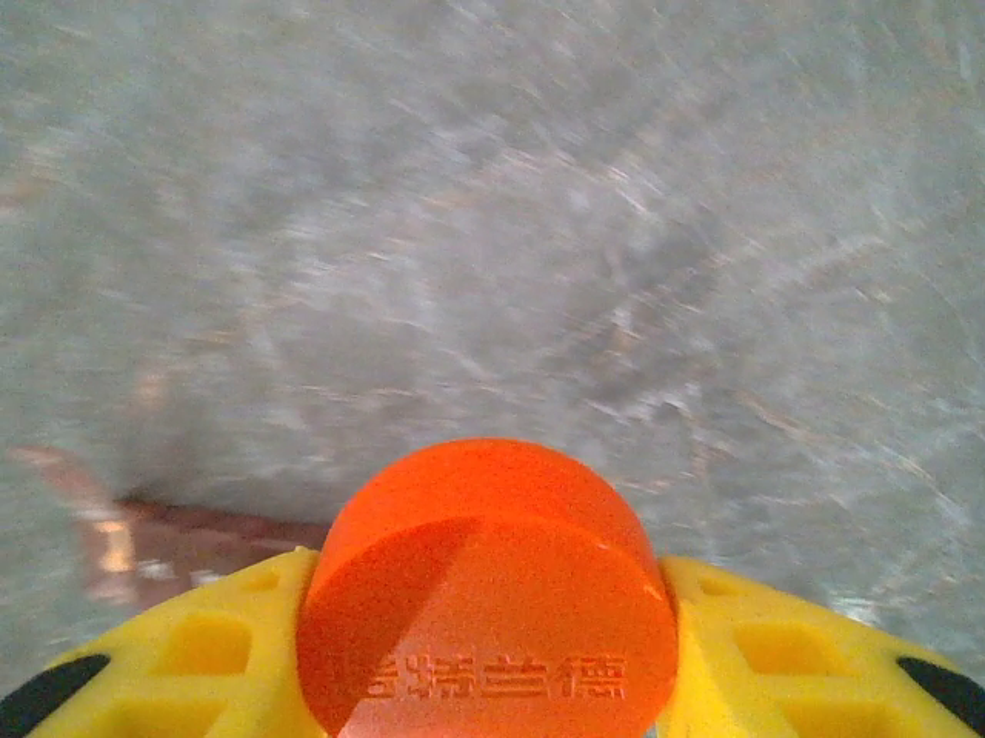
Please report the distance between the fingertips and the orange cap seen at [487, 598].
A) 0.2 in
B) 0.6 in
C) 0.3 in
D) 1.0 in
D) 1.0 in
